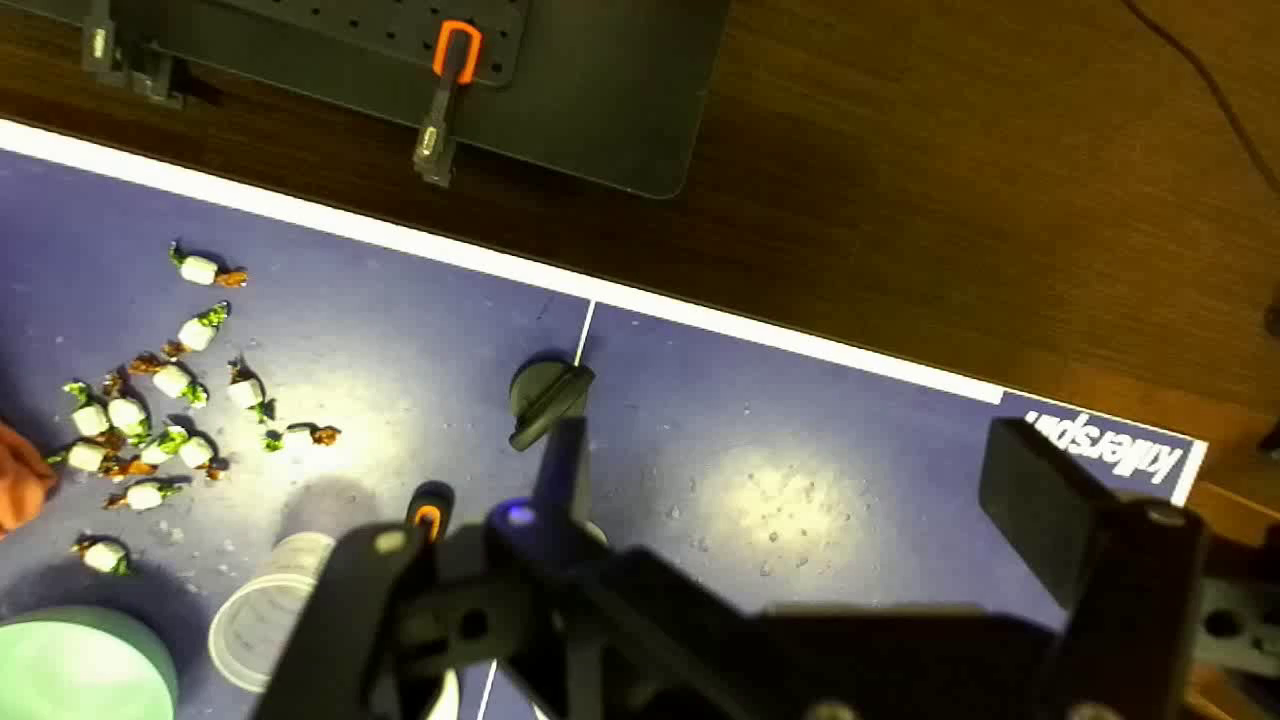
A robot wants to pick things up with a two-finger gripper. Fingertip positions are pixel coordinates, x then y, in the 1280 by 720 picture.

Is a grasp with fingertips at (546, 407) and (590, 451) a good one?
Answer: No

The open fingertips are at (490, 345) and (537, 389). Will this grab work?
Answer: No

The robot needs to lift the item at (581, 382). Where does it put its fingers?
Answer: [[547, 358], [594, 403]]

